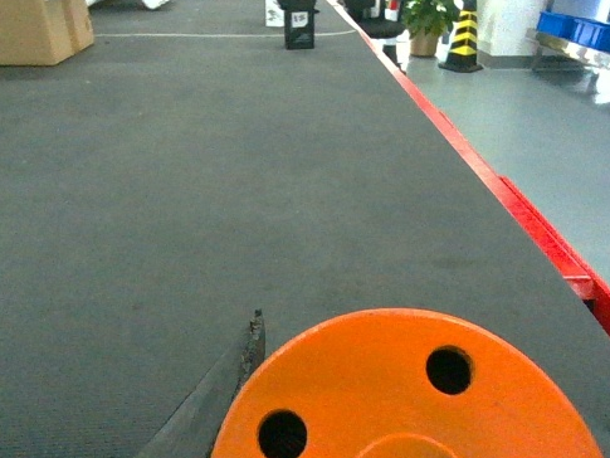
1. Estimate how far the point at (396,120) lies from the point at (322,136) in the physical scene. No need to be exact. Write numbers in words.
six inches
2. How much distance lies between the point at (274,86) and the point at (93,448), point to point? No need to be exact. Write numbers in words.
thirty-three inches
3. What depth does the camera see the point at (396,120) at? No need to be exact. Write numbers in words.
thirty-four inches
4. How far away from the viewer does the point at (274,86) sit? No need to be exact. Write numbers in words.
forty-one inches
5. Depth estimate for the point at (322,136), please. No need to be exact. Write numbers in words.
thirty-two inches
6. What's the depth of the point at (93,448) in this frame? No need to be exact. Write numbers in words.
thirteen inches
7. 7.7 inches — is the point at (551,308) closer than that to the camera? True or false?
false
